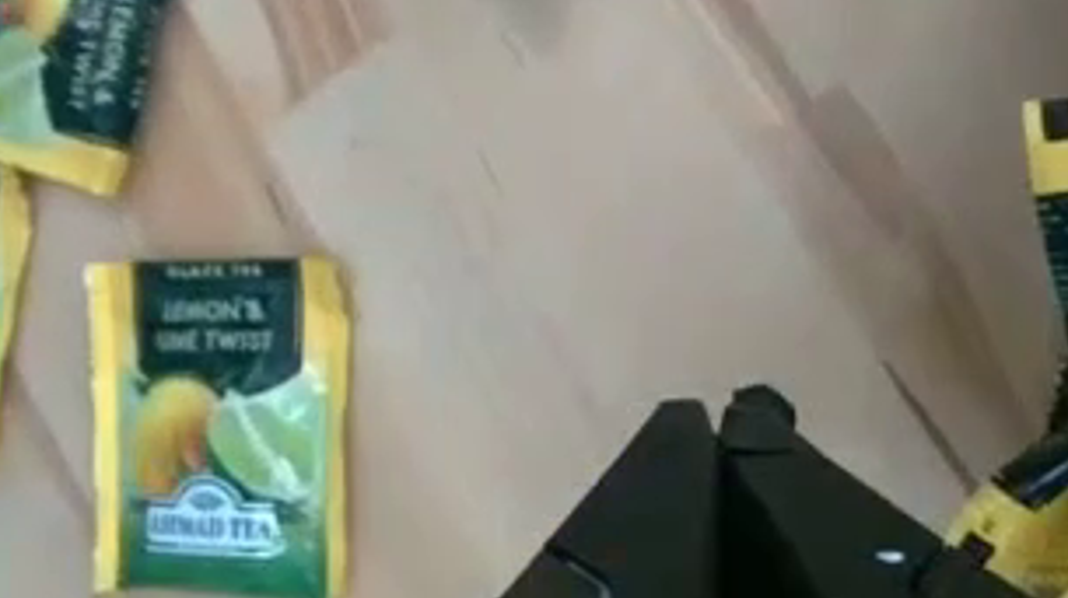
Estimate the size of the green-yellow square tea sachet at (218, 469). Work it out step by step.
True size ≈ 7.2 cm
Edges: (218, 264), (218, 589)
Size in the image = 589 - 264 = 325 px
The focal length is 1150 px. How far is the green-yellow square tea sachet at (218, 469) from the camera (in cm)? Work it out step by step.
Distance from the camera = focal length · true size / size in the image = 1150 · 7.2 / 325 = 25.5 cm
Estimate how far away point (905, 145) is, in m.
0.213
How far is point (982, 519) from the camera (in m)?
0.140
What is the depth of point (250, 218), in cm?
25.4
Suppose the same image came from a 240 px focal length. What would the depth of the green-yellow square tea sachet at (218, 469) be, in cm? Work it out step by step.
Distance from the camera = focal length · true size / size in the image = 240 · 7.2 / 325 = 5.3 cm
